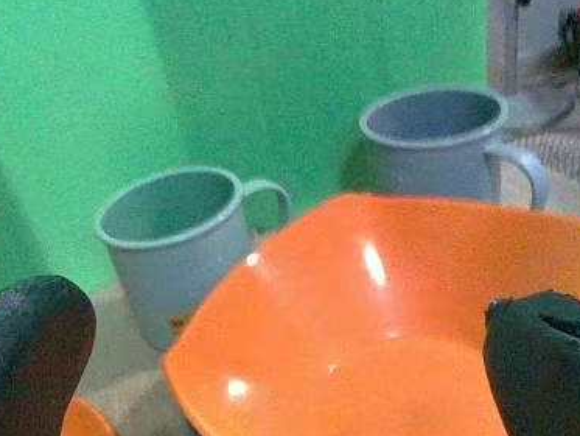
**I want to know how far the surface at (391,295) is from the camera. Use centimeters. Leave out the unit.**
32.8

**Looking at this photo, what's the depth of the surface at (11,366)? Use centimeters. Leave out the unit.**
6.8

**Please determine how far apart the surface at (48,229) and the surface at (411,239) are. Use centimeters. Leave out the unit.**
22.4

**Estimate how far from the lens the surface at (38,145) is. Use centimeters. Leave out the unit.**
37.2

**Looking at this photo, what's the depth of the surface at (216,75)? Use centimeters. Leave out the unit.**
39.7

